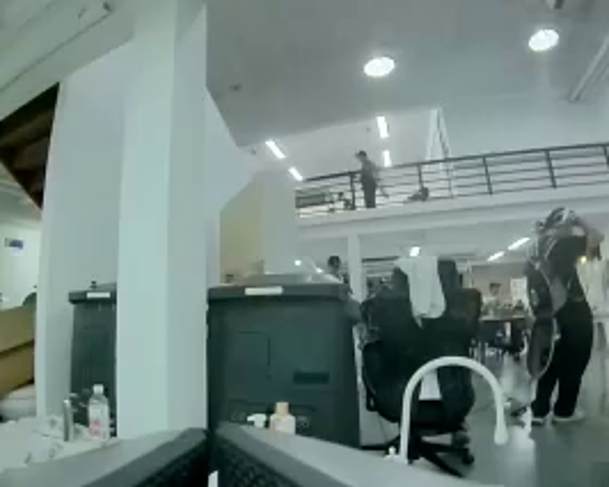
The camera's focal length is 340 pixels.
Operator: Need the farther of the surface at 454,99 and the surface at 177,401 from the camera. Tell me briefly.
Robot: The surface at 454,99 sits farther back.
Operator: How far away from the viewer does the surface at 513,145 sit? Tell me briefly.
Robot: The camera is 6.13 meters from the surface at 513,145.
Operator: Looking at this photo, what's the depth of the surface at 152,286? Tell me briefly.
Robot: Depth: 0.99 meters.
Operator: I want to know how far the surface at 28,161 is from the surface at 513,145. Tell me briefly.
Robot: They're about 7.39 meters apart.
